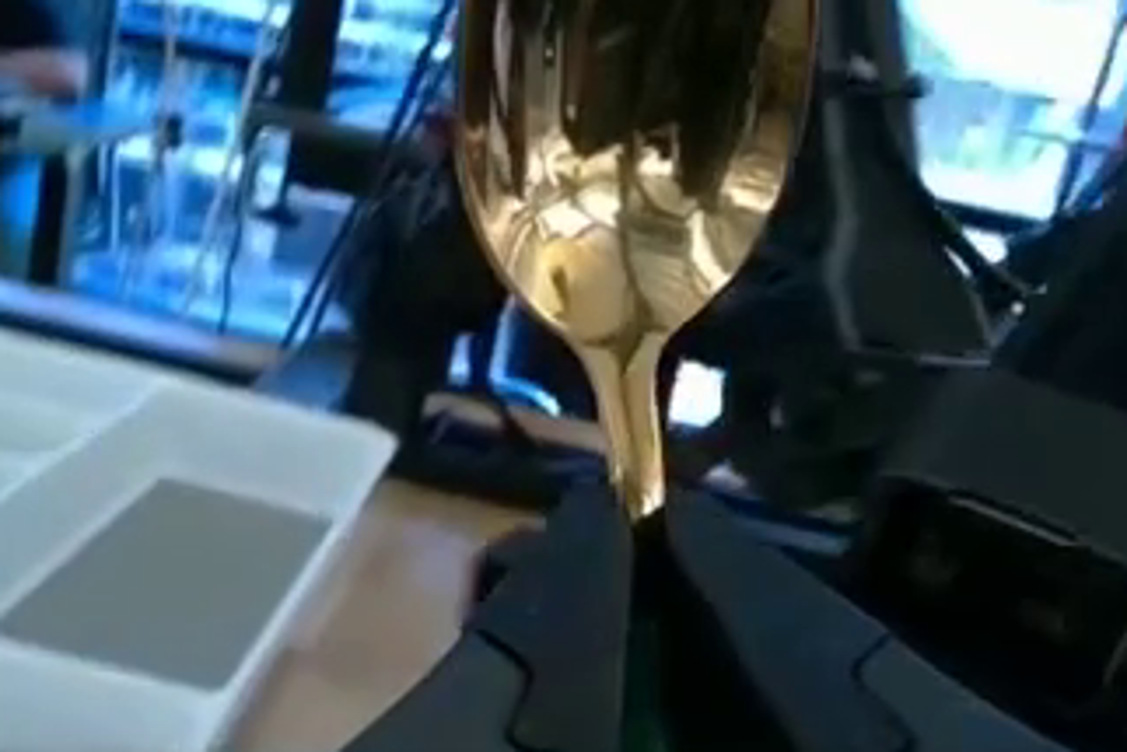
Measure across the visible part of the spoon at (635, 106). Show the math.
Real size: about 3.6 cm
Edge pixels: (452, 70), (799, 140)
Size in pixels = sqrt((799 - 452)^2 + (140 - 70)^2) = 354 px
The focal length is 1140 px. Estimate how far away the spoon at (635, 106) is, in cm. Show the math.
Distance = focal length * real size / size in pixels = 1140 * 3.6 / 354 = 11.6 cm
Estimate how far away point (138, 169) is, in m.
2.567
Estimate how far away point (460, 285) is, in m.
0.598
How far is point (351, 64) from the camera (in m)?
0.996
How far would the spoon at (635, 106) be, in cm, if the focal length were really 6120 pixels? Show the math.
Distance = focal length * real size / size in pixels = 6120 * 3.6 / 354 = 62.2 cm
